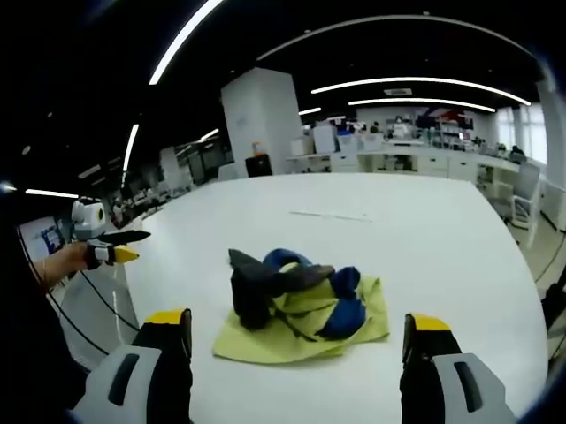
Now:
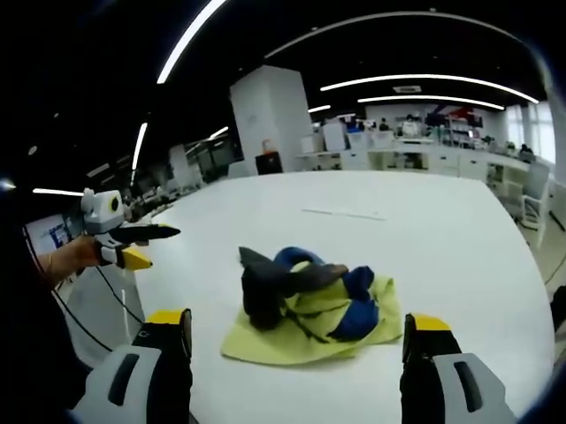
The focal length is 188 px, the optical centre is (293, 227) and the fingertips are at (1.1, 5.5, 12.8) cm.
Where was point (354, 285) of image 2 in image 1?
[341, 285]
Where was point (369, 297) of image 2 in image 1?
[355, 296]
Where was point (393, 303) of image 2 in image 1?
[379, 302]
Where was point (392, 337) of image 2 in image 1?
[379, 336]
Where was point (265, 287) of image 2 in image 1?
[254, 288]
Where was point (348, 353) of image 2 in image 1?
[336, 351]
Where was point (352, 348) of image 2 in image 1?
[339, 346]
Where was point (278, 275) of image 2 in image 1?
[266, 276]
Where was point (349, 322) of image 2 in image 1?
[336, 321]
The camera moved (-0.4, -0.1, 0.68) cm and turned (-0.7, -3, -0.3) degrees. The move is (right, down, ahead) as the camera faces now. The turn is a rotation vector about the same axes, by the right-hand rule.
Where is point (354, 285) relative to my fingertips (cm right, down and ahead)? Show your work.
Match in image 1: (341, 285)
Lens distortion: small
Without the rotation = (341, 285) rotated by (0.7, 3, 0.3) degrees = (351, 284)
Shift in x = 351 - 354 = -3 px, too small to triangulate
Depth ~ 22.2 cm
Right of the camera ~ 7.8 cm
Down from the camera ~ 7.3 cm
From the fingertips = (right, down, depth) - fingertips = (7.8, 7.3, 22.2) - (1.1, 5.5, 12.8) = (6.7, 1.8, 9.4) cm
Would the fingertips close on that exact spot? no
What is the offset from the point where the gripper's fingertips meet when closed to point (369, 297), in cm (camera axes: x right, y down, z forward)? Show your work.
Match in image 1: (355, 296)
Lens distortion: too large to triangulate
Depth ~ 21.0 cm
Right of the camera ~ 9.5 cm
Down from the camera ~ 8.7 cm
From the fingertips = (right, down, depth) - fingertips = (9.5, 8.7, 21.0) - (1.1, 5.5, 12.8) = (8.4, 3.2, 8.2) cm
Would the fingertips close on that exact spot? no
